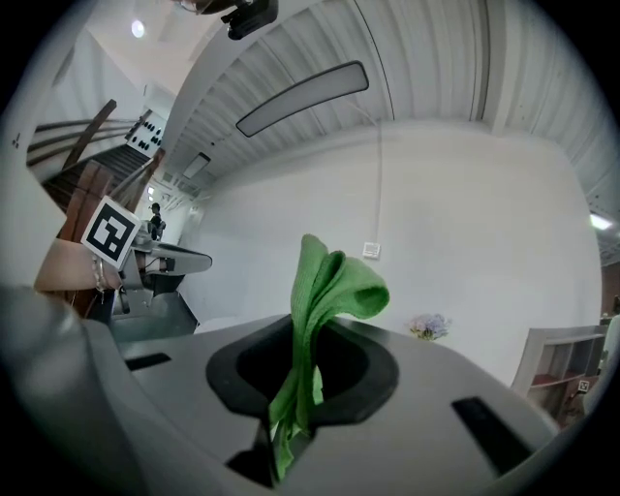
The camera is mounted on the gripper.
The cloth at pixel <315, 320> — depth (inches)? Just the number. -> 4
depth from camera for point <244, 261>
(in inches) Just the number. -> 55
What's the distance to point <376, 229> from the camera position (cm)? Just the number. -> 83
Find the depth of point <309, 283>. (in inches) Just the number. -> 4
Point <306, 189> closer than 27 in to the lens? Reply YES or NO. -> NO
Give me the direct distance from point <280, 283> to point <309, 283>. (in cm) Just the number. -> 104
